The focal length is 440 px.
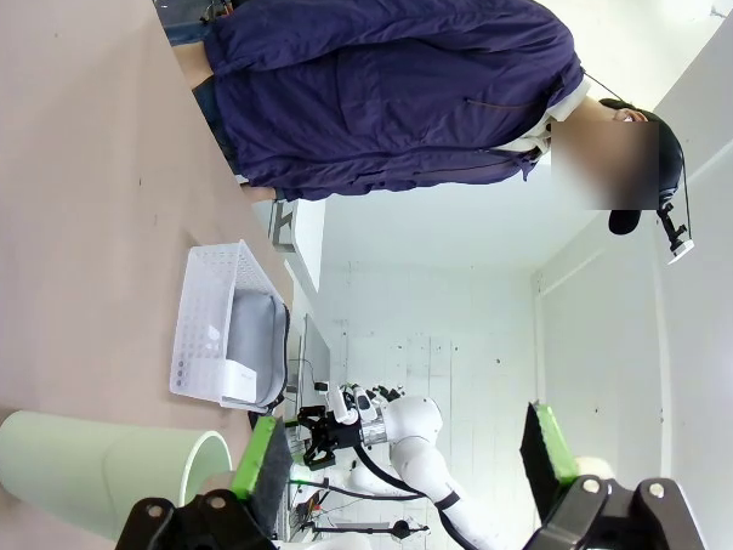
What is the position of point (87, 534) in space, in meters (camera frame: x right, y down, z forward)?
(-0.256, 0.228, 0.289)

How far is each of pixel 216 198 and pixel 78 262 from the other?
1.194 feet

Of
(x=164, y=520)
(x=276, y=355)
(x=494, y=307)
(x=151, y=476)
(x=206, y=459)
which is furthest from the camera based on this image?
(x=494, y=307)

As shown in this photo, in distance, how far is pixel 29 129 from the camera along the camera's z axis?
24.8 cm

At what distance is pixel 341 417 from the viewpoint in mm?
810

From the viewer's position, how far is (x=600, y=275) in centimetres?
289.3

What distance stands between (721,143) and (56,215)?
2550 millimetres

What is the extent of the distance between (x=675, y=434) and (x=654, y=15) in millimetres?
2227

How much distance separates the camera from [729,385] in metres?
1.50

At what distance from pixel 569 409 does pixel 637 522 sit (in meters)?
3.46

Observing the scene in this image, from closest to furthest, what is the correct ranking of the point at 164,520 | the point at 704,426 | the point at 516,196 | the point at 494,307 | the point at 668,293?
1. the point at 164,520
2. the point at 704,426
3. the point at 668,293
4. the point at 516,196
5. the point at 494,307

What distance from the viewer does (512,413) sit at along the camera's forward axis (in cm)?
342.8

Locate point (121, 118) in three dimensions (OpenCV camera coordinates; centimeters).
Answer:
(-24.8, -16.2, 38.0)

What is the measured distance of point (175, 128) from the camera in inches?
20.02

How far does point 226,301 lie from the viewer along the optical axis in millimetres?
527

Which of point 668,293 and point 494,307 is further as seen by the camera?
point 494,307

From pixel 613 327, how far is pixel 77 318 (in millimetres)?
3019

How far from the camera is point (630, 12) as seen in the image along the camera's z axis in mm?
1690

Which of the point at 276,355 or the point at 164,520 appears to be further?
the point at 276,355

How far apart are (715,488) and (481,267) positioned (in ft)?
9.30

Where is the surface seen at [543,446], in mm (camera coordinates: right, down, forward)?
(49, 48, 109)

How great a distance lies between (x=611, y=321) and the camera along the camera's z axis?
8.785ft

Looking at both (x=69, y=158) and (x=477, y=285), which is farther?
(x=477, y=285)
